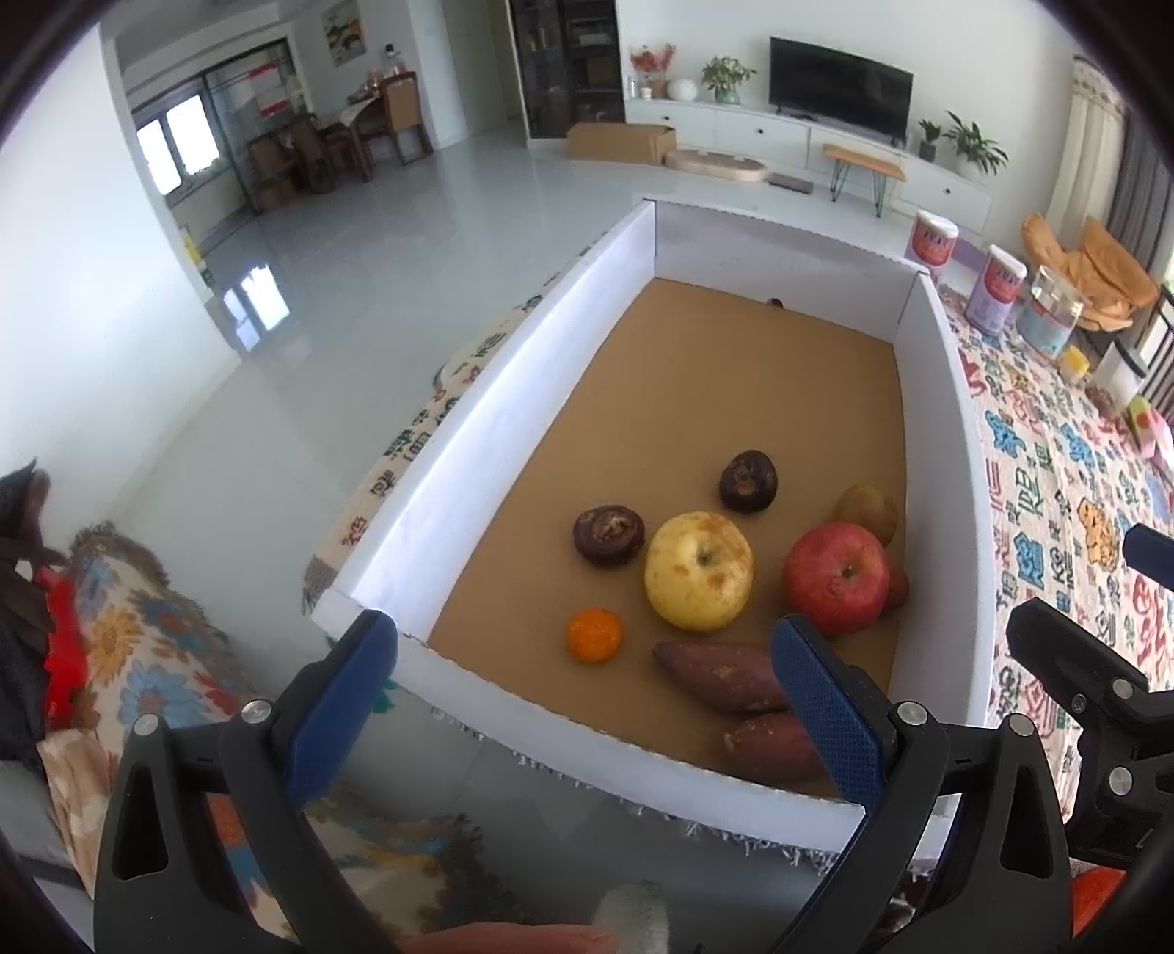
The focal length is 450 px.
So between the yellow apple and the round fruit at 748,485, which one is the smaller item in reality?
the round fruit
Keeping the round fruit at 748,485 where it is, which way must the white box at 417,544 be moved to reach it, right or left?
right
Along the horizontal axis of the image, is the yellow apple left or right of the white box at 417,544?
right
